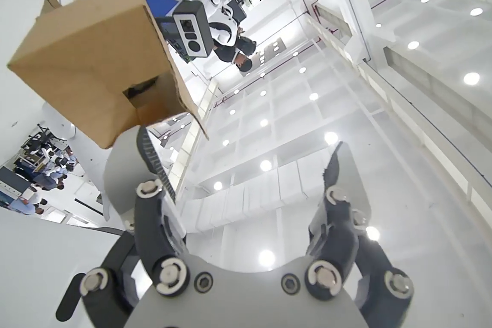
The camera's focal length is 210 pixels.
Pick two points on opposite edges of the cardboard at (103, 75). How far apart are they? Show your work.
Actual span ≈ 8.3 cm
Edge pixels: (48, 102), (166, 45)
Span in pixels = sqrt((166 - 48)^2 + (102 - 45)^2) = 131 px
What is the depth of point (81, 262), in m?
0.331
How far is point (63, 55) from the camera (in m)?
0.109
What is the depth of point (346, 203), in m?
0.083
